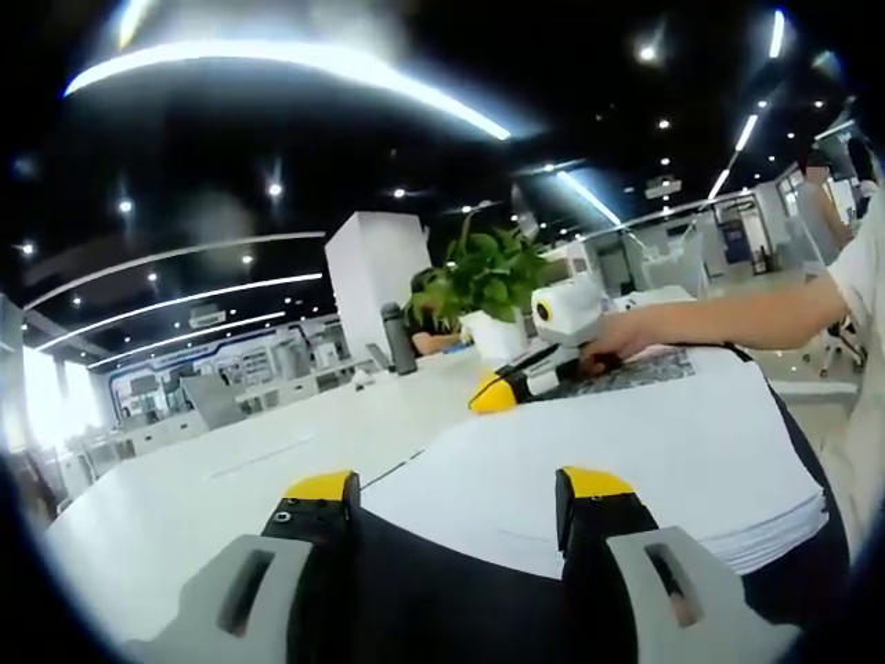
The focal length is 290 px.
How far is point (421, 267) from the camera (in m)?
4.001
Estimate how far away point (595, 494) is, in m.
0.083
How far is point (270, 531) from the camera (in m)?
0.057
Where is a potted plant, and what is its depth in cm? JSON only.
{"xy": [484, 287], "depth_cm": 66.9}
